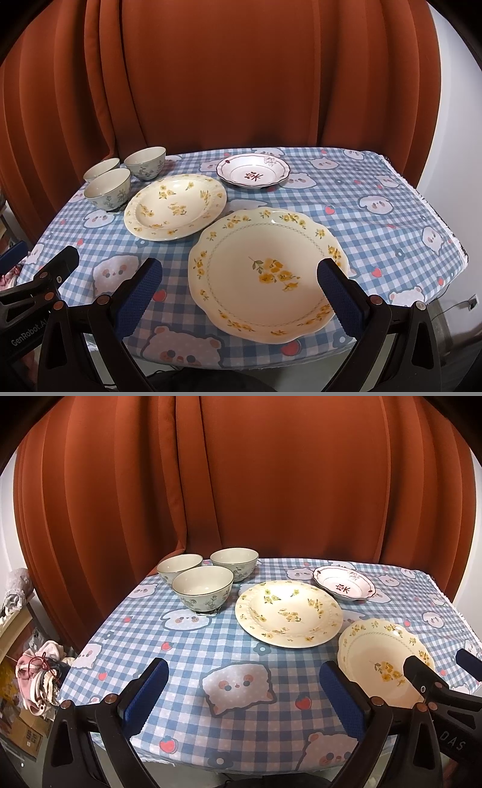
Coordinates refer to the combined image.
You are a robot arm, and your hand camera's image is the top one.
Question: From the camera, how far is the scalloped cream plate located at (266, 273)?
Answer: The scalloped cream plate located at (266, 273) appears at a camera distance of 9.6 inches.

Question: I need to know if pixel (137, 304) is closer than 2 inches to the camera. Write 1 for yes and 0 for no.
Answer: 0

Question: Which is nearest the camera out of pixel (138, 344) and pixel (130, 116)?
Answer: Between pixel (138, 344) and pixel (130, 116), the one more in the foreground is pixel (138, 344).

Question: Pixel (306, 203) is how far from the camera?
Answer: In this image, the depth of pixel (306, 203) is roughly 14.4 inches.

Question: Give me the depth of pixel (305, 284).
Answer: In this image, the depth of pixel (305, 284) is roughly 8.8 inches.

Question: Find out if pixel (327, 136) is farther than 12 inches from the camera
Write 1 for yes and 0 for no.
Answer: 1

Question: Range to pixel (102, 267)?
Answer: From the viewpoint of this photo, pixel (102, 267) is 9.8 inches away.

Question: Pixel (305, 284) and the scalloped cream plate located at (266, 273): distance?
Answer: The actual distance between pixel (305, 284) and the scalloped cream plate located at (266, 273) is close to 2.2 inches.

